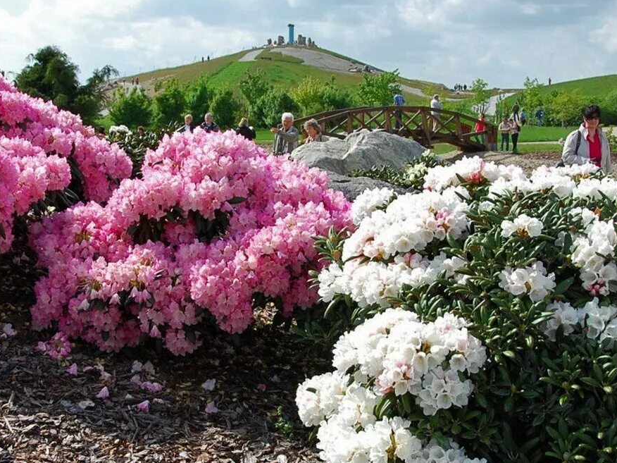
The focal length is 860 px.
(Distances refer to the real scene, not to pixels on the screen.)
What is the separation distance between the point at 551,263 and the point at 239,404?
5.94 feet

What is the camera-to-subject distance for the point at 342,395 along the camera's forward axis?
3.68 meters

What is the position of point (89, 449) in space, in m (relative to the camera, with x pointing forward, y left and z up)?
(3.91, 1.01, -1.00)

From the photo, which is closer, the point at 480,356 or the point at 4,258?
the point at 480,356

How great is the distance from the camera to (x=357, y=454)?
10.9 feet

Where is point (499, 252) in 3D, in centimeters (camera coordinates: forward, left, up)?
(358, -79, -9)

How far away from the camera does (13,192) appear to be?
5.00 meters

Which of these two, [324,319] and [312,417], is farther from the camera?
[324,319]

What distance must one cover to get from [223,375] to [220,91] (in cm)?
6450

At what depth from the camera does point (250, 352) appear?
16.8 feet

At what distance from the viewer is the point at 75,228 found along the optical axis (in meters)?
5.14

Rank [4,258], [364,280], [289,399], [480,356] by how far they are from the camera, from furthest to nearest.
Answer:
[4,258] > [289,399] > [364,280] > [480,356]

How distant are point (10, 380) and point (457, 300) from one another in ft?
7.78

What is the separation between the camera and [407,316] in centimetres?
345

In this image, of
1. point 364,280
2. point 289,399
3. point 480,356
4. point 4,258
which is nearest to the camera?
point 480,356

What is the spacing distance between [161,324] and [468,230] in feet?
6.05

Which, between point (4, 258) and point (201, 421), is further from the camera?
point (4, 258)

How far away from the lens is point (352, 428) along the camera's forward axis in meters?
3.50

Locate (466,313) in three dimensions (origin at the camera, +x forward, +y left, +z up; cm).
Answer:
(346, -63, -33)

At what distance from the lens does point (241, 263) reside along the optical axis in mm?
4609

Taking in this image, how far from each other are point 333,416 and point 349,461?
30cm

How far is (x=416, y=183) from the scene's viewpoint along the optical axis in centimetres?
508

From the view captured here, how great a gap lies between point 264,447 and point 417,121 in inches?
1165
